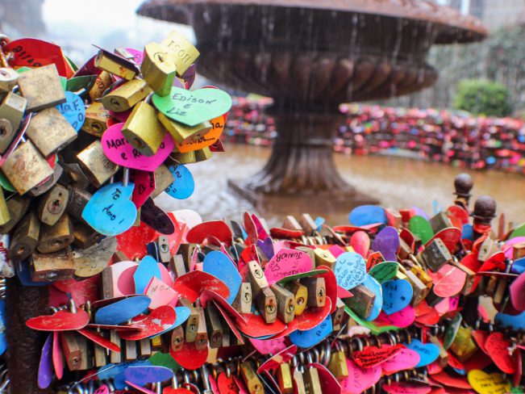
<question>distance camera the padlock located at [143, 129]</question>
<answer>It's roughly 0.626 metres from the lens.</answer>
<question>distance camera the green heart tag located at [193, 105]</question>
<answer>It's roughly 0.643 metres from the lens.</answer>
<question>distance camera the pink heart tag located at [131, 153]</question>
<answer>It's roughly 0.653 metres from the lens.</answer>
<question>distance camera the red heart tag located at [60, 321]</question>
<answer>It's roughly 0.683 metres from the lens.</answer>
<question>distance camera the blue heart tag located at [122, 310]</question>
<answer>It's roughly 0.698 metres from the lens.</answer>
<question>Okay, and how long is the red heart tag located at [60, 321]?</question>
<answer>Looks like 0.058 metres.</answer>
